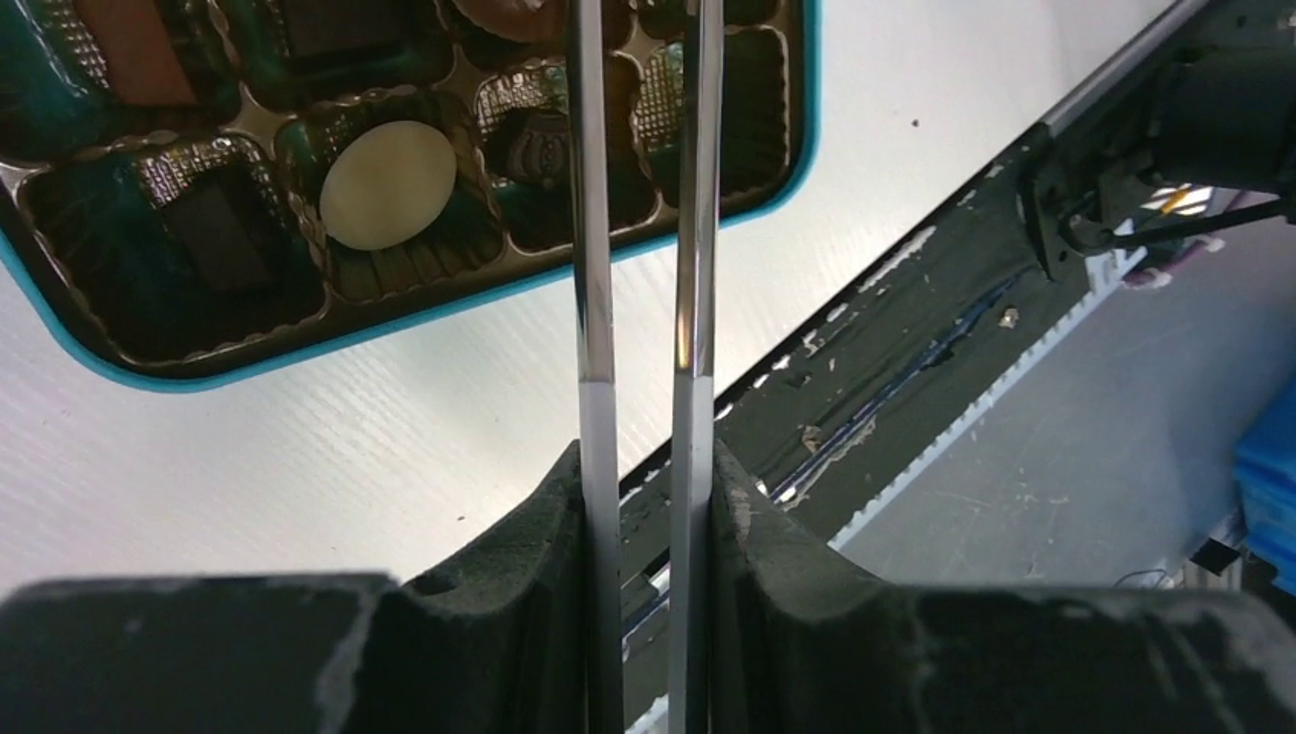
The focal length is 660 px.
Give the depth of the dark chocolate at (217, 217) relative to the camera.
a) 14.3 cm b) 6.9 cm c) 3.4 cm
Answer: a) 14.3 cm
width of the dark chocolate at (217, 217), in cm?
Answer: 2.0 cm.
